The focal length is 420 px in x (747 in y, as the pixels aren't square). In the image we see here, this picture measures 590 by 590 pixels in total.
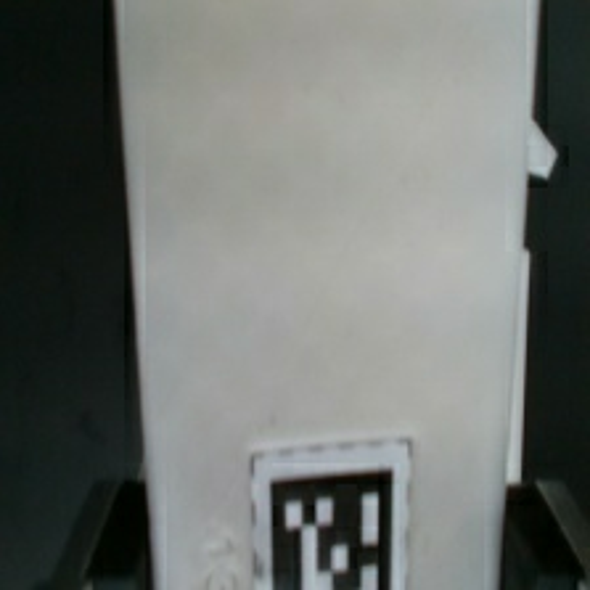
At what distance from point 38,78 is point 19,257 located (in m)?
0.053

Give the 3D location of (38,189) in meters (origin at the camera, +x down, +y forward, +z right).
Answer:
(-0.030, 0.214, -0.130)

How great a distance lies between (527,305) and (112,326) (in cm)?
23.6

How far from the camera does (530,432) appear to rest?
10.16 inches

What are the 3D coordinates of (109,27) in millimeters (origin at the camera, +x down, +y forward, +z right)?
(-74, 206, -91)

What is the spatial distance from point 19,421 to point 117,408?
0.171 ft

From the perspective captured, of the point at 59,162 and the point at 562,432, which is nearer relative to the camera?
the point at 59,162

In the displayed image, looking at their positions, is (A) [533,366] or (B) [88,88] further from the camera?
(A) [533,366]

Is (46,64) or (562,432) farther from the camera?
(562,432)

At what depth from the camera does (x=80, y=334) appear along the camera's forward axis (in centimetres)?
22.6

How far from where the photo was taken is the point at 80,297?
22.3 cm

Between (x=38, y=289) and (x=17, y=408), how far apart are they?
0.133 ft

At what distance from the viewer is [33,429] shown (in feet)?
0.758

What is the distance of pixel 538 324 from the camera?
0.812 feet

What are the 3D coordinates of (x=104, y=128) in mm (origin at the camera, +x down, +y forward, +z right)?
(-47, 211, -96)

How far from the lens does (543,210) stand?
237mm

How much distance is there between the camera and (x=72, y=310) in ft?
0.733

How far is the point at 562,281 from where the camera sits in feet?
0.803

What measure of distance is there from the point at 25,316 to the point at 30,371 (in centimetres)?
1.7

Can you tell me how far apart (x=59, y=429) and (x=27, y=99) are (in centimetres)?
9.9

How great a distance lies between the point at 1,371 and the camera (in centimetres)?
22.5
